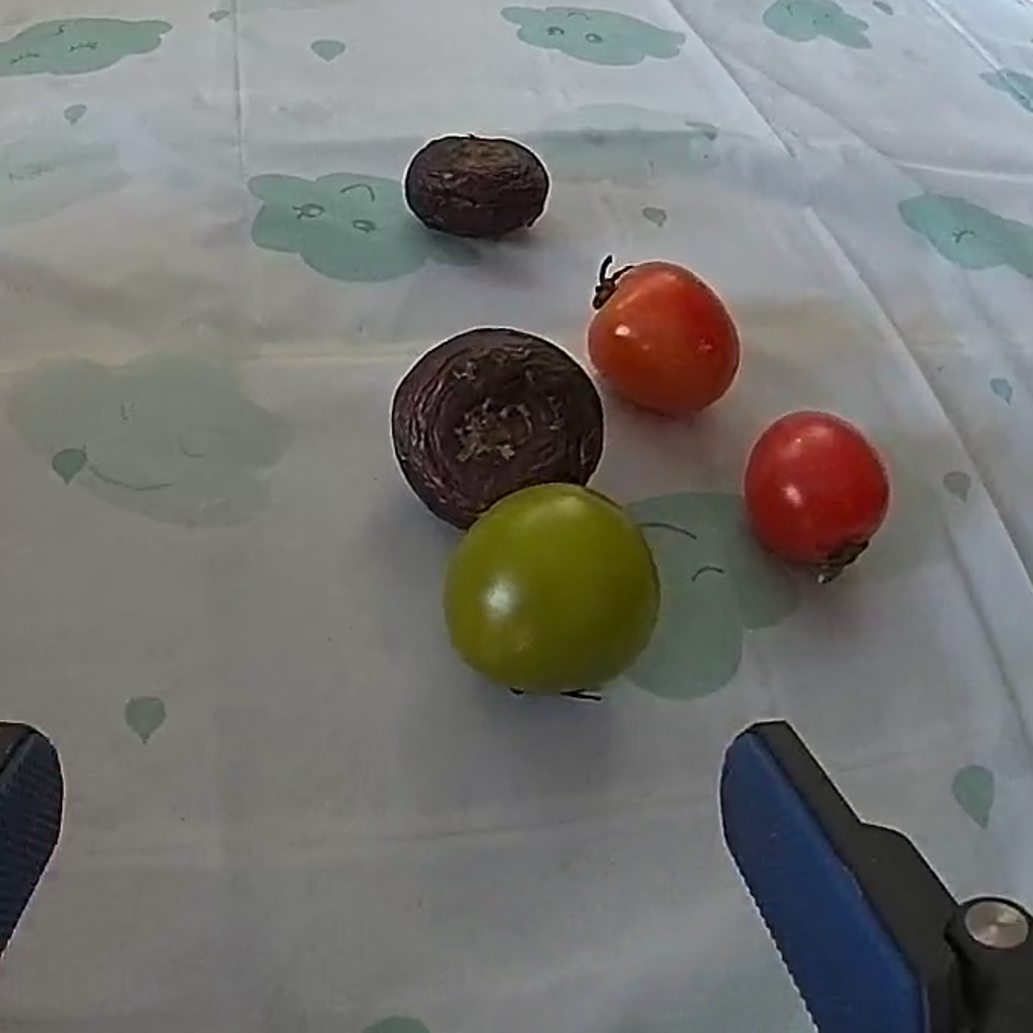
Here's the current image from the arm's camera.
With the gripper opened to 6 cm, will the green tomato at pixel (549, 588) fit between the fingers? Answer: Yes.
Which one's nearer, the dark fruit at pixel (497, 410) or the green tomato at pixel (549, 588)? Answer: green tomato
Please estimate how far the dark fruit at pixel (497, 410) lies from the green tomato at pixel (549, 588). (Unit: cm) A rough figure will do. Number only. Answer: 4
